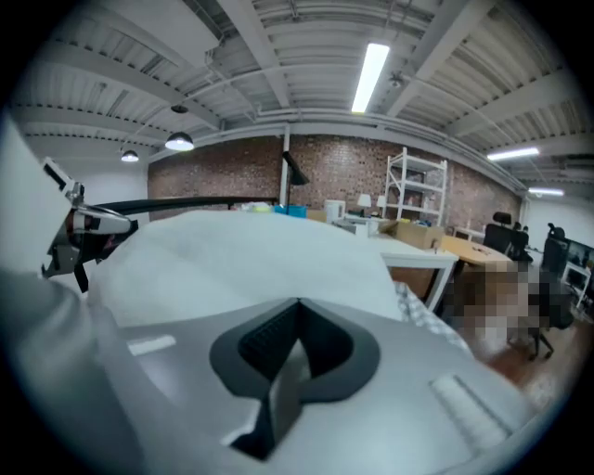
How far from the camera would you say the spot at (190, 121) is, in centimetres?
Depth: 253.1cm.
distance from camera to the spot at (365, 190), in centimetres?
267.0cm, roughly.
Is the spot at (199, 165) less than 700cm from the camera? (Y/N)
Y
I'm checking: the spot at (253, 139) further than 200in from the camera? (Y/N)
N
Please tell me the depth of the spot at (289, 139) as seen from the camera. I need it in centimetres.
Looks like 261.8cm.
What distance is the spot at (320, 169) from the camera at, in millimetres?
About 2749mm from the camera.
